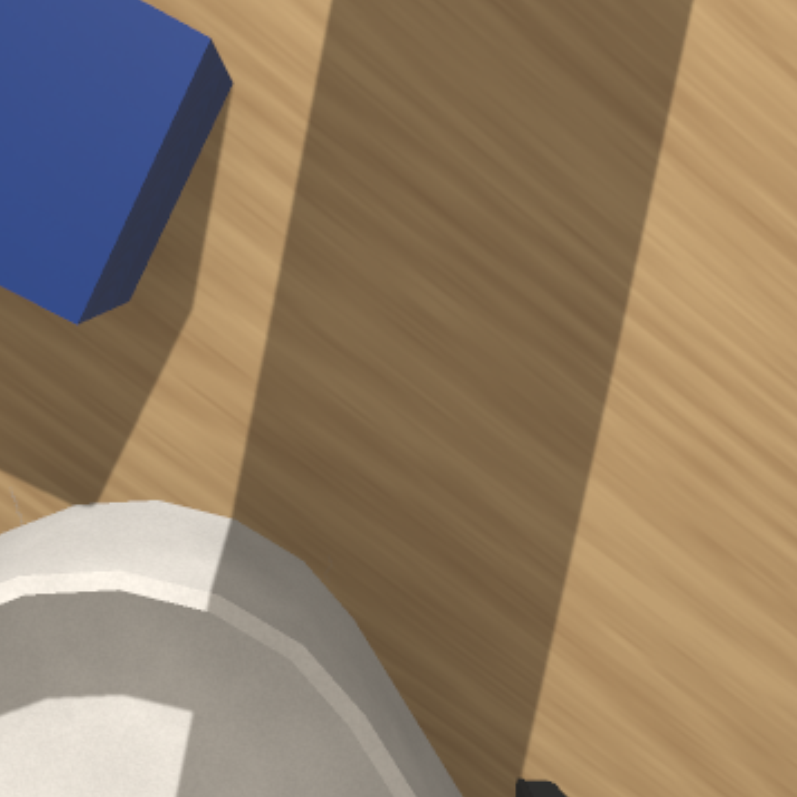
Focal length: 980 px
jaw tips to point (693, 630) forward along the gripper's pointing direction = 4.6cm
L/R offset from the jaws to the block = 2.2cm left
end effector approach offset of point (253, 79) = 4.5cm
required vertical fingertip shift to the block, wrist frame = 10.3cm up
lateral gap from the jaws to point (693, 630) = 9.9cm right
